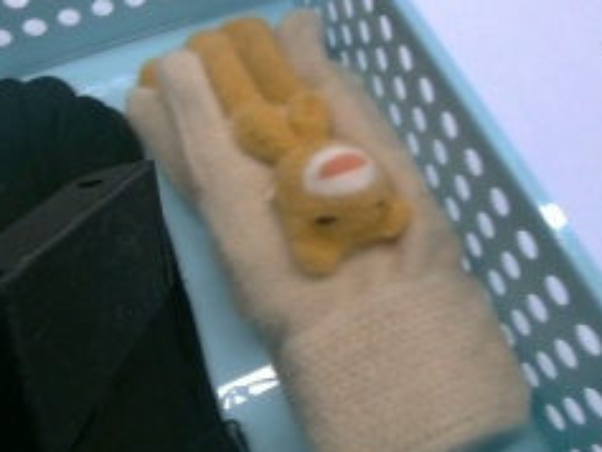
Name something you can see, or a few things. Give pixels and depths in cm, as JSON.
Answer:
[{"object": "beige knit glove", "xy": [379, 339], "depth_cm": 16.4}, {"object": "black glove", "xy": [21, 138], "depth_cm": 22.0}]

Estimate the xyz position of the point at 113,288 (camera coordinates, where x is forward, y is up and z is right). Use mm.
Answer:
(84, -9, -26)

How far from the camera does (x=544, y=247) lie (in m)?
0.14

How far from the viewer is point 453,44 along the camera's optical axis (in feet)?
0.88

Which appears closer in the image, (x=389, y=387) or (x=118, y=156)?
(x=389, y=387)

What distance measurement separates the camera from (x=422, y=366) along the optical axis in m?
0.16

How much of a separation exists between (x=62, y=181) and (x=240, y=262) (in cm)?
7.4

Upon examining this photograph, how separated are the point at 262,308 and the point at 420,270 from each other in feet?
0.17

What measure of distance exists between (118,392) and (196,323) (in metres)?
0.04

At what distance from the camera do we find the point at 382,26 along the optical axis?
0.19 m

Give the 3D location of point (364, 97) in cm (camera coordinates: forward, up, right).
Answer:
(21.6, 5.1, 2.6)

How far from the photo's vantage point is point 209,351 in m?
0.21

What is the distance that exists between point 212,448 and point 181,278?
66 millimetres

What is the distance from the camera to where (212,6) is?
0.28 meters

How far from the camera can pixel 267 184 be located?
0.631 ft

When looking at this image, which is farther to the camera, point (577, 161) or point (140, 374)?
point (577, 161)

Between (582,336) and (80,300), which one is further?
(582,336)

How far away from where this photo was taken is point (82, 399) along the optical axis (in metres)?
0.08
